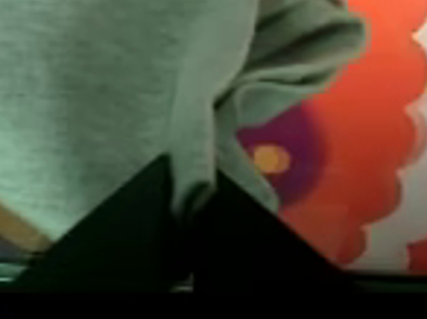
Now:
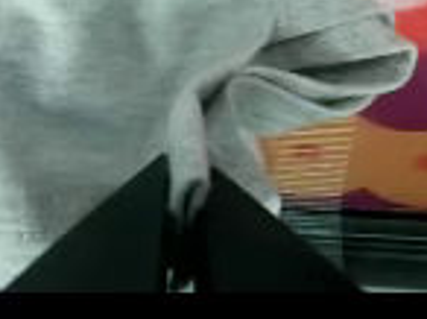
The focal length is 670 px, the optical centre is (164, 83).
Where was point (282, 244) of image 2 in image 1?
on the gripper
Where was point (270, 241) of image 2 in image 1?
on the gripper
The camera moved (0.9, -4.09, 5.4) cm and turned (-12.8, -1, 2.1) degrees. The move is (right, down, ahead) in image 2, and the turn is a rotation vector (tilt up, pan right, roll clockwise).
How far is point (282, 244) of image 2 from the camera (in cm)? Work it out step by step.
Same point in image 1: it moves with the camera, so can't triangulate
Depth ≈ 11.5 cm
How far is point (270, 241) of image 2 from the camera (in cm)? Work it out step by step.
Same point in image 1: it moves with the camera, so can't triangulate
Depth ≈ 11.5 cm
